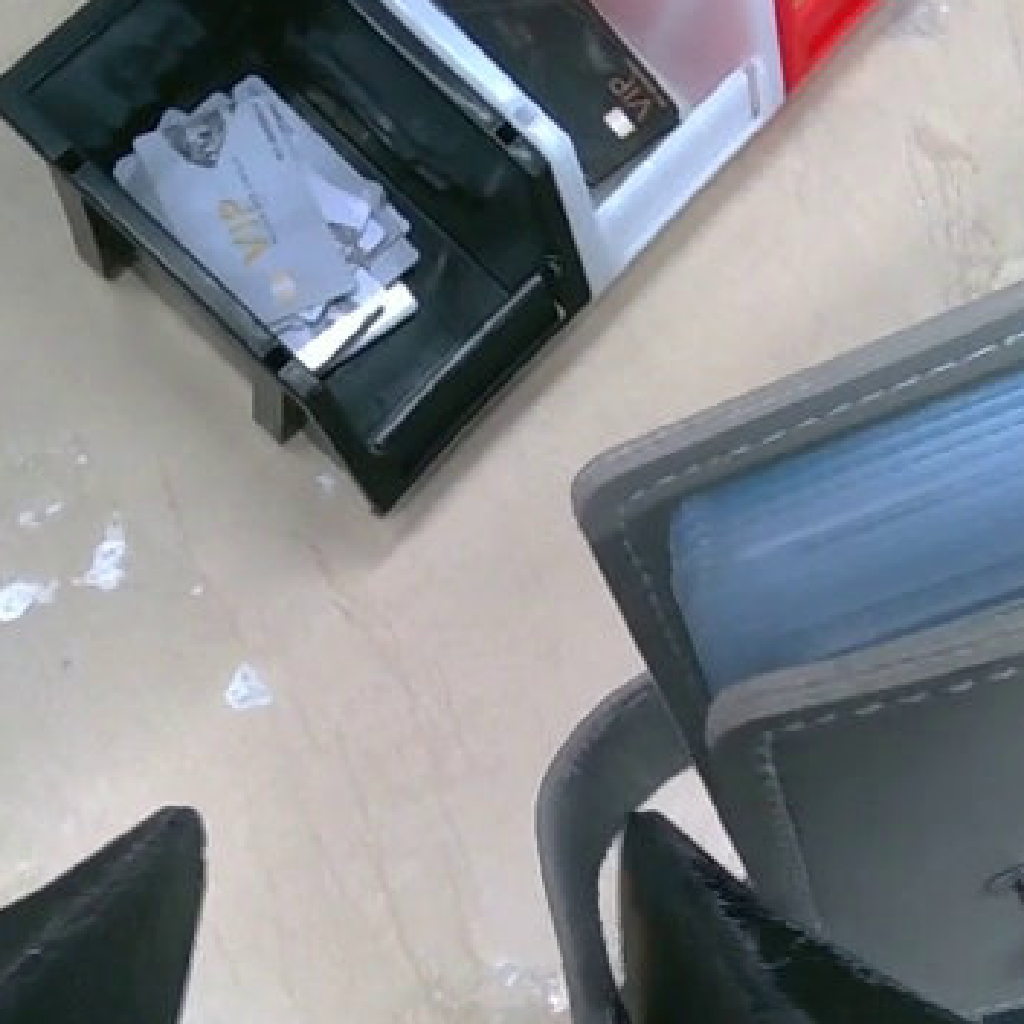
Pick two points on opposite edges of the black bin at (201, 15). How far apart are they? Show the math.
Physical size ≈ 12.2 cm
Edge pixels: (180, 308), (427, 50)
Size in the image = √((427 − 180)² + (308 − 50)²) = 357 px
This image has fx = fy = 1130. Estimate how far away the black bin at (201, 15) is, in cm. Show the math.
Distance = focal length × physical size / size in the image = 1130 × 12.2 / 357 = 38.6 cm
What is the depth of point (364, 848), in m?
0.43
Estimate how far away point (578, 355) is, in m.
0.46
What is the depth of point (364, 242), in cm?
43.3
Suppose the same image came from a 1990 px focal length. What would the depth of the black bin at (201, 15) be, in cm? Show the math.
Distance = focal length × physical size / size in the image = 1990 × 12.2 / 357 = 68.0 cm
